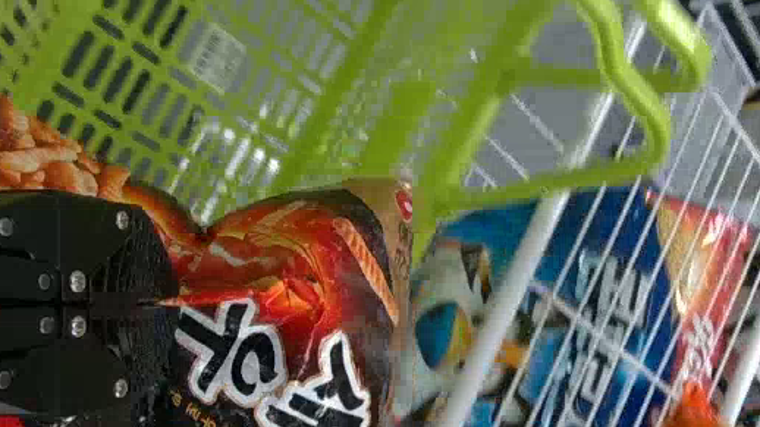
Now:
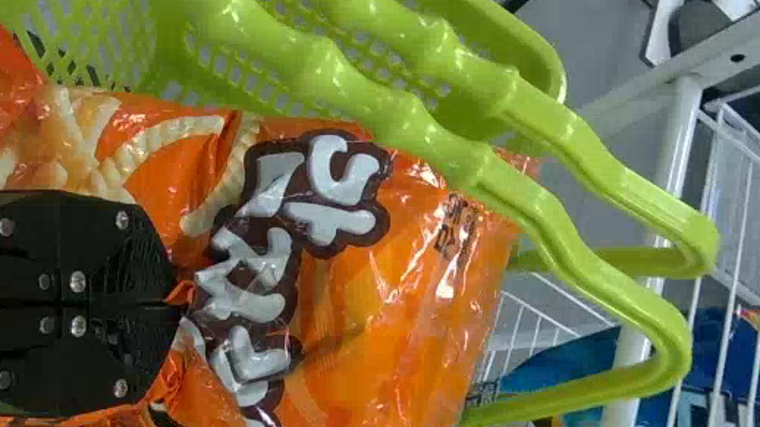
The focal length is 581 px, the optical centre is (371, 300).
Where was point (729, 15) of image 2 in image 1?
out of view
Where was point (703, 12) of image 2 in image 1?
out of view
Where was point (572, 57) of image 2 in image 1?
out of view
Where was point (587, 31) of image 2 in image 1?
out of view
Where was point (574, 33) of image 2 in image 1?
out of view
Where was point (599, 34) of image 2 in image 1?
out of view
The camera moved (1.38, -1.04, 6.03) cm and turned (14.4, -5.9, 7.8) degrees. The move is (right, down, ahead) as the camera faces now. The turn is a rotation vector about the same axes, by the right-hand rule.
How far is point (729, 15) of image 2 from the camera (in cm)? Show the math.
In image 1: out of view, so can't triangulate
Depth by eye ≈ 199.8 cm
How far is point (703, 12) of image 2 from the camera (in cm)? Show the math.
In image 1: out of view, so can't triangulate
Depth by eye ≈ 192.4 cm
